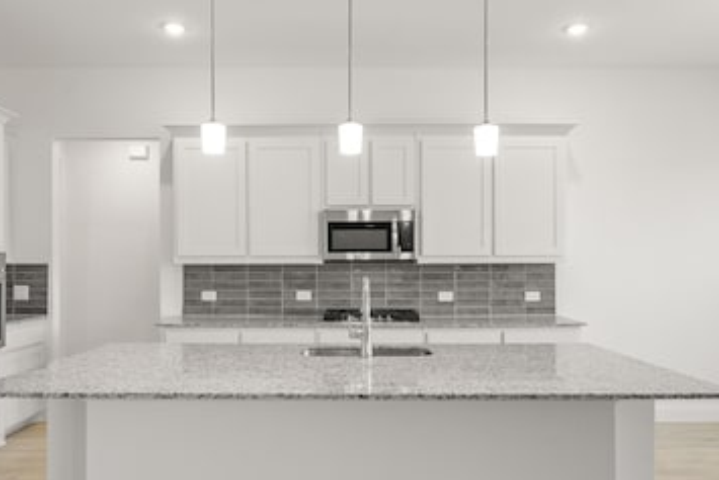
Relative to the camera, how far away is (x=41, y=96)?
564 cm

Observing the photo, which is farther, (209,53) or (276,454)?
(209,53)

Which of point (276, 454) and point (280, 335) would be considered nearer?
point (276, 454)

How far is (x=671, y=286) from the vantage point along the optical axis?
18.7 feet

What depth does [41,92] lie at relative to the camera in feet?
18.5

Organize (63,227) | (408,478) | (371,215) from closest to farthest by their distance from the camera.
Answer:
(408,478) → (371,215) → (63,227)

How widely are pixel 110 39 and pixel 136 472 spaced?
3.45m

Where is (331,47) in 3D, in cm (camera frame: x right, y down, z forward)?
(-21, -141, 515)

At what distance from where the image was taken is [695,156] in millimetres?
5745

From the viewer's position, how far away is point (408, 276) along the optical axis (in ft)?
18.2

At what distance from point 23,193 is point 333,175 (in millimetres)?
2555

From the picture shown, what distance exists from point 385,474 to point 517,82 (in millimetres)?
4015

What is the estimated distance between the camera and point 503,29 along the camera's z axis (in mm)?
4757

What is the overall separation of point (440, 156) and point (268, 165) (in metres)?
1.29

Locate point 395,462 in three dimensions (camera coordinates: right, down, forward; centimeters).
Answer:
(13, 82, 251)

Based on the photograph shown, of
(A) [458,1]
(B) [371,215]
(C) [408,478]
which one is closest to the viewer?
(C) [408,478]

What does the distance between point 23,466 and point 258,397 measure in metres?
3.02

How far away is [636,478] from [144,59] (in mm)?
4506

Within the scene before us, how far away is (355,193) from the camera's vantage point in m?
5.21

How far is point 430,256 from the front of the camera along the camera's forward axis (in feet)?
17.1

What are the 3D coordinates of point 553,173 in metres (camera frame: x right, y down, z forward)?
(1.44, -0.49, 5.23)

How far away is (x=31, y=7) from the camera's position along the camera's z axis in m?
4.28
